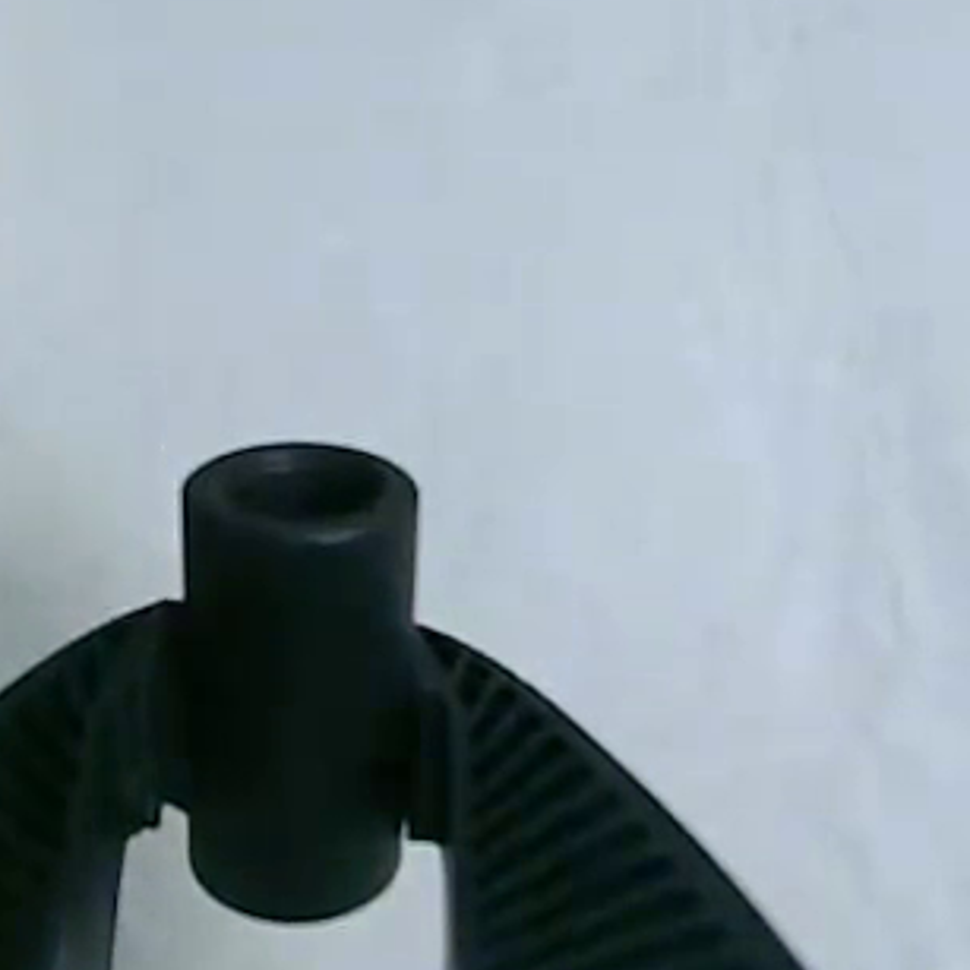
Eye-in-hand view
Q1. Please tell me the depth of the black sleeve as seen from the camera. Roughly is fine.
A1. 4 inches

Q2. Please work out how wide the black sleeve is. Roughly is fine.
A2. 1 inch

